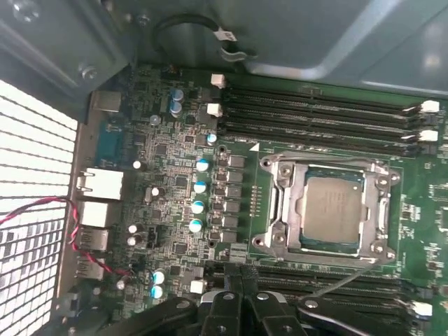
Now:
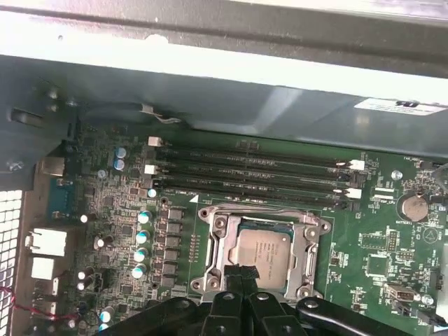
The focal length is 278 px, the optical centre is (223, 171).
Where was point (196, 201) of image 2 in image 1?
[257, 149]
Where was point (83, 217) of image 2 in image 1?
[136, 163]
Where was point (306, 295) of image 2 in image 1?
[379, 251]
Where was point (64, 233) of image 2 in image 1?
[121, 173]
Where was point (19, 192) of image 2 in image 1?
[75, 122]
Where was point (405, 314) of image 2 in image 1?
out of view
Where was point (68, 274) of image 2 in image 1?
[113, 230]
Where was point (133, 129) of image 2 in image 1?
[188, 73]
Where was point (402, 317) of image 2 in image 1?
out of view
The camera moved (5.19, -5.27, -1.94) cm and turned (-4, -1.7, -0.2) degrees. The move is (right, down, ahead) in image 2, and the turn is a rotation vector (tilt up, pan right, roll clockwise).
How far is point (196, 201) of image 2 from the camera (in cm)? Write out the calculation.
Same point in image 1: (257, 149)
Lens distortion: small
Without the rotation = (257, 149) rotated by (4, 1.7, 0.2) degrees = (266, 129)
Shift in y = 129 - 201 = -72 px
Pixels from centre = 129 - 171 = -42 px
Depth = (focal length × move down - pixels from centre × move ahead) / shift = (278 × (-5.27) - (-42) × (-1.94)) / (-72) = (-1465.06 - 81.48) / (-72) = -1546.54 / (-72) = 21.5 cm
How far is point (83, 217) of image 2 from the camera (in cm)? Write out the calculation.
Same point in image 1: (136, 163)
Lens distortion: small
Without the rotation = (136, 163) rotated by (4, 1.7, 0.2) degrees = (145, 143)
Shift in y = 143 - 217 = -74 px
Pixels from centre = 143 - 171 = -28 px
Depth = (focal length × move down - pixels from centre × move ahead) / shift = (278 × (-5.27) - (-28) × (-1.94)) / (-74) = (-1465.06 - 54.32) / (-74) = -1519.38 / (-74) = 20.5 cm
